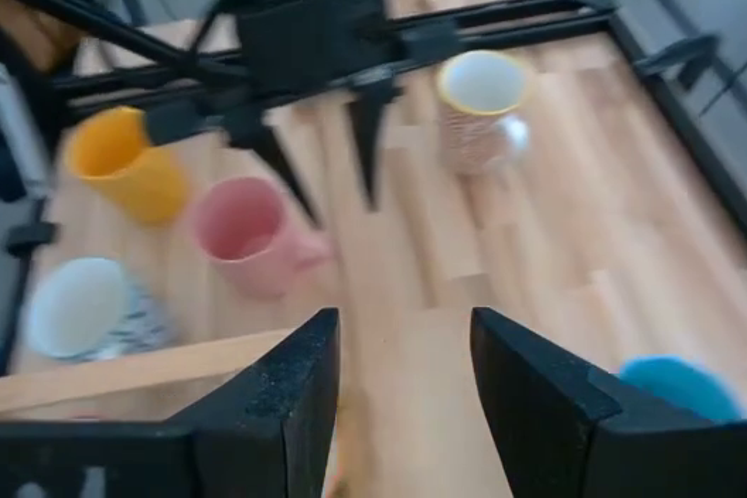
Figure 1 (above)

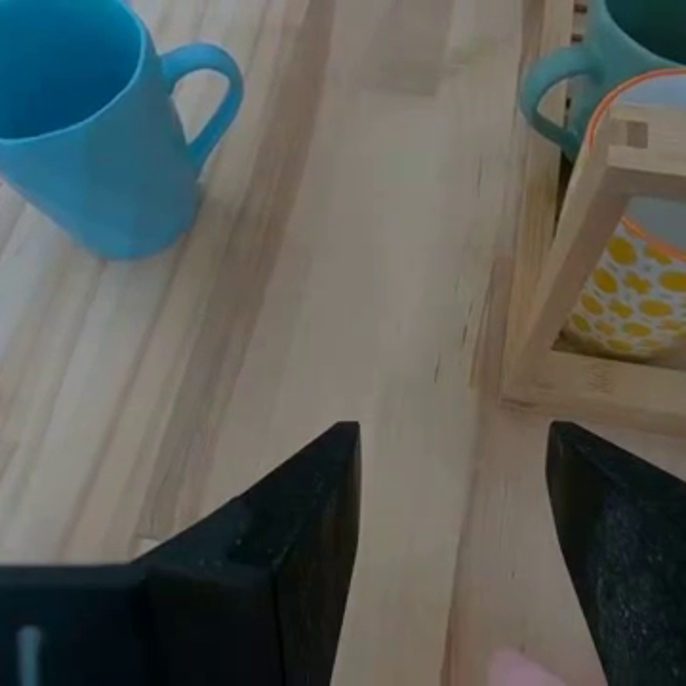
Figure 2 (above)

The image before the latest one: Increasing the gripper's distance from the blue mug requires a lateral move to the left.
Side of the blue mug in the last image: left.
